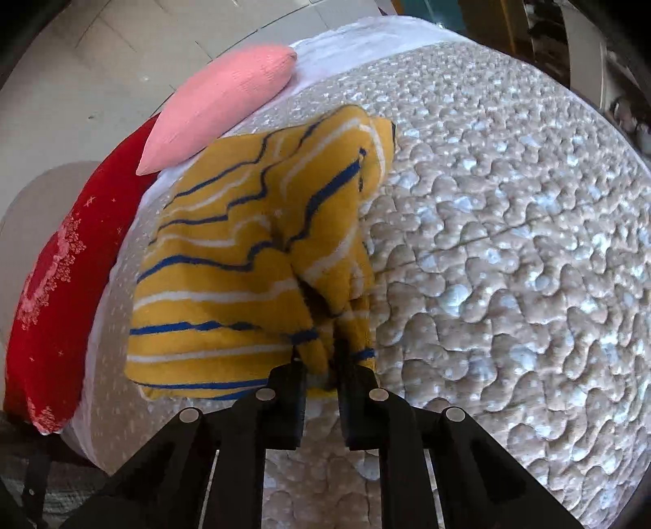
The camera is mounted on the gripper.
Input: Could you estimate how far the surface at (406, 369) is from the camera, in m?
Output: Approximately 0.112 m
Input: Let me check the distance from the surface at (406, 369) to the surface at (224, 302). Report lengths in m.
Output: Approximately 0.094 m
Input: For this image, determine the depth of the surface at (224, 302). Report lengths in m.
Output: Approximately 0.114 m
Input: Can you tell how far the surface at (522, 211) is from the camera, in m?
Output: Approximately 0.109 m
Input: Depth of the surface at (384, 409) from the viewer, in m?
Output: Approximately 0.072 m
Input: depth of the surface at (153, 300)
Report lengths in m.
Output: Approximately 0.135 m
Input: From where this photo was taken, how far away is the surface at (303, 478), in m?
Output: Approximately 0.107 m
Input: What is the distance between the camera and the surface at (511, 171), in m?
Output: Approximately 0.120 m
